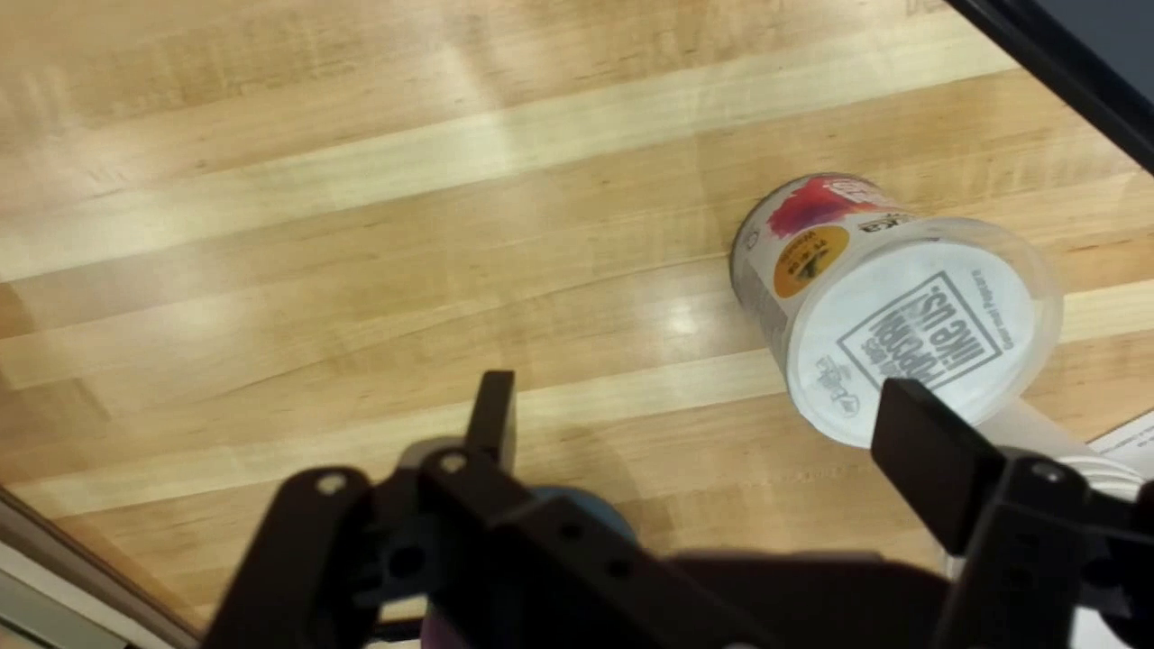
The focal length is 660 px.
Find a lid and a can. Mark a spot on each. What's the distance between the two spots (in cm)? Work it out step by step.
Lid: pixel (920, 314), depth ≈ 20.4 cm
Can: pixel (883, 291), depth ≈ 20.0 cm
Gap in the image plane ≈ 1.5 cm
Depth gap = 20.4 - 20.0 = 0.4 cm
Total distance = √(gap in the image plane² + depth gap²) = √(1.5² + 0.4²) = 1.6 cm
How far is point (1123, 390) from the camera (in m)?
0.326
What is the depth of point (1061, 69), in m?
0.255
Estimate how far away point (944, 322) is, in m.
0.205
